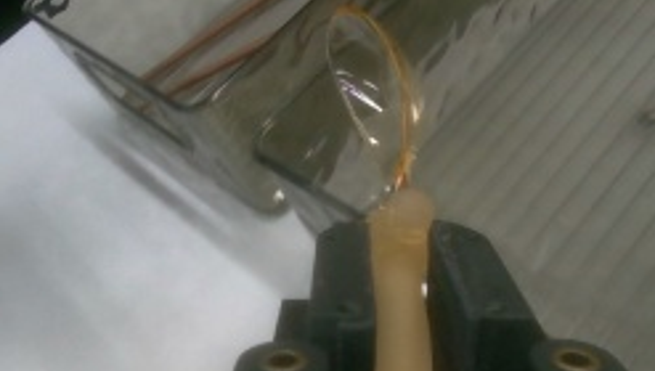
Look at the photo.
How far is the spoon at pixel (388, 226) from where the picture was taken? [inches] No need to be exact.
It's roughly 5 in from the lens.

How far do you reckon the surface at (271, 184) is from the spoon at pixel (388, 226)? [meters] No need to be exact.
About 0.14 m, straight-line.

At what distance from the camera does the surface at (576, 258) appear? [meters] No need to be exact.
Roughly 0.21 m.

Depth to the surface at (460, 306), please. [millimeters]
Close to 77 mm.

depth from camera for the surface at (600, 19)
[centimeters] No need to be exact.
Looks like 28 cm.

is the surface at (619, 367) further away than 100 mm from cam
No

